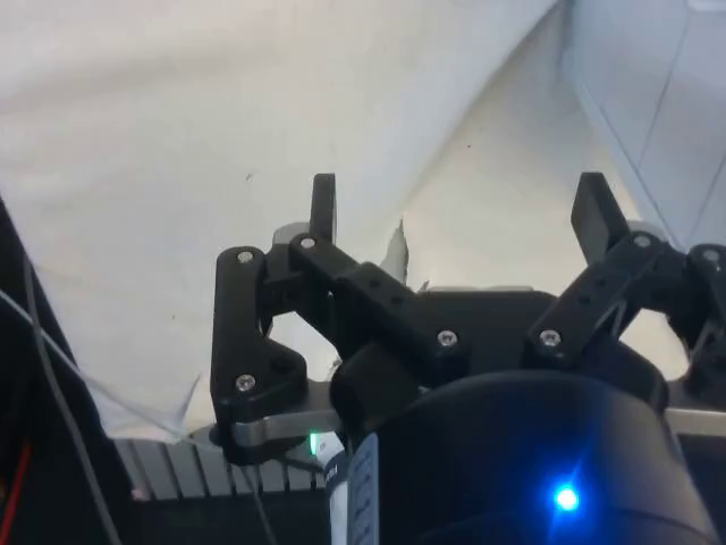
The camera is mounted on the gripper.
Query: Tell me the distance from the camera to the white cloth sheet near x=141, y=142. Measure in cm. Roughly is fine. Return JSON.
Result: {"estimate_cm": 59}
